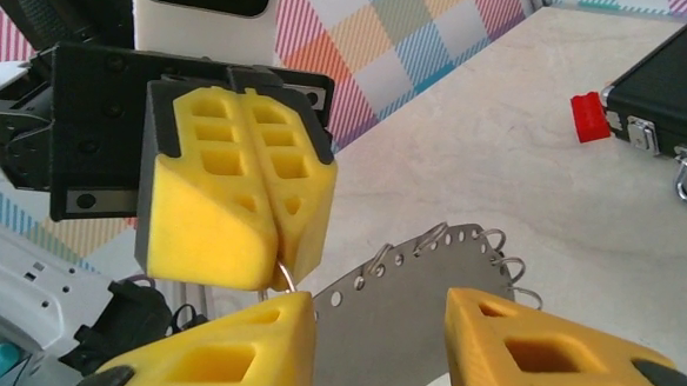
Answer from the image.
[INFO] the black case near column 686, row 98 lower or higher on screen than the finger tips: higher
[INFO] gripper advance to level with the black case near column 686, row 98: 309 mm
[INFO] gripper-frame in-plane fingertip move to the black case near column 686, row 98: 272 mm to the right; 70 mm down
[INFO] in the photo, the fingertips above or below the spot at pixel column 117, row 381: above
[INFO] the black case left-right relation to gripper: right
